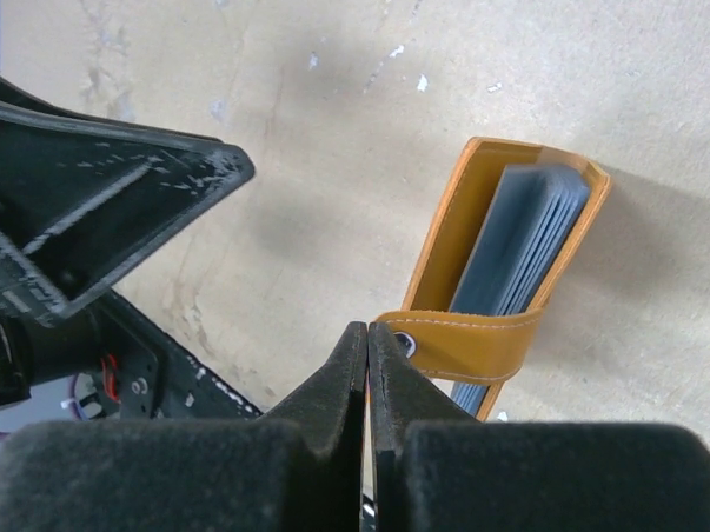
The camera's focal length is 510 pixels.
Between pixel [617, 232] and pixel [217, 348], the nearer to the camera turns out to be pixel [617, 232].
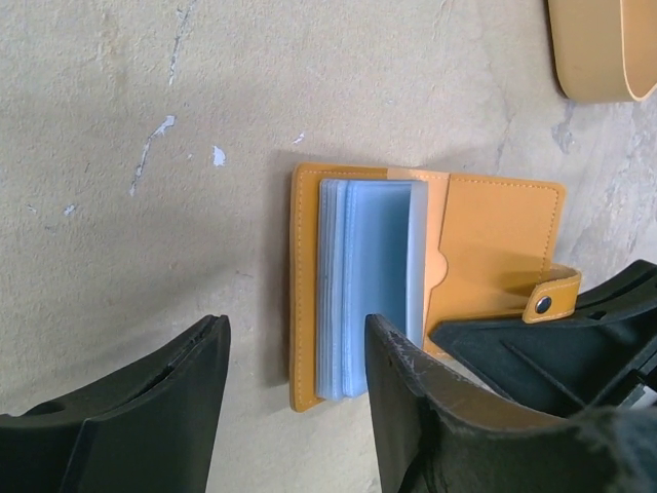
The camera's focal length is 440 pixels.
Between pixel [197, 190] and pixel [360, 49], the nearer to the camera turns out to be pixel [197, 190].
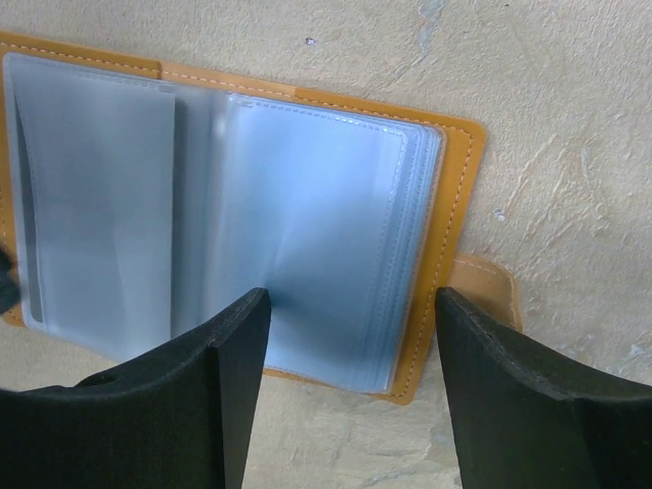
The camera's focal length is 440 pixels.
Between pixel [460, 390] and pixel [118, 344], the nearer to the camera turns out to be pixel [460, 390].
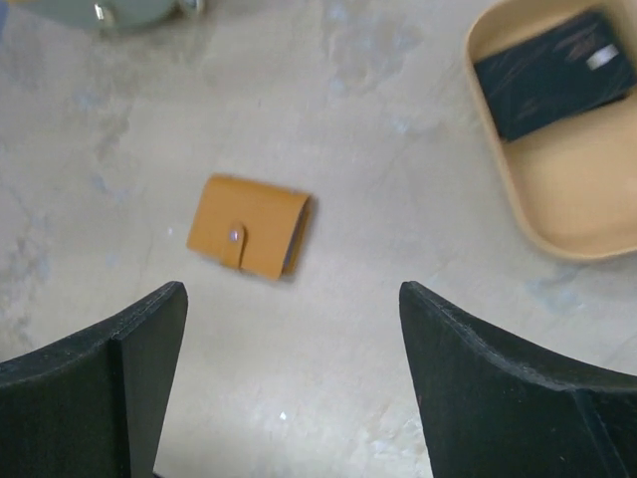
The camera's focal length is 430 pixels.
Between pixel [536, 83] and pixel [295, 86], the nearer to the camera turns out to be pixel [536, 83].
